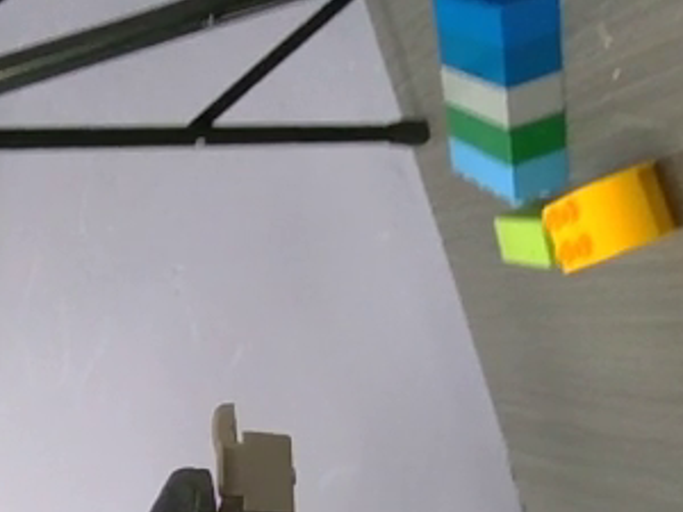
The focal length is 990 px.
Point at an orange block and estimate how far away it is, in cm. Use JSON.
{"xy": [604, 219], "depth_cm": 41.6}
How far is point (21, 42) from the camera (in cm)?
66.7
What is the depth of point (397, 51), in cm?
63.9
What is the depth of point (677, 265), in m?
0.44
